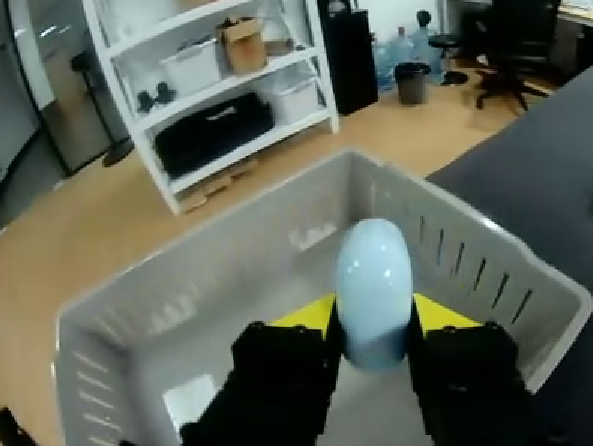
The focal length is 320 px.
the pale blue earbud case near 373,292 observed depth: 0.09 m
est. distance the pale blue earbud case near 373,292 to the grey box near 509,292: 0.15 m
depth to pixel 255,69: 1.48 m
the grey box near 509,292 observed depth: 0.17 m
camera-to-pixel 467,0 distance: 1.73 m
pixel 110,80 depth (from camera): 1.23 m
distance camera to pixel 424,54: 2.08 m
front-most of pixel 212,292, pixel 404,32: Pixel 212,292
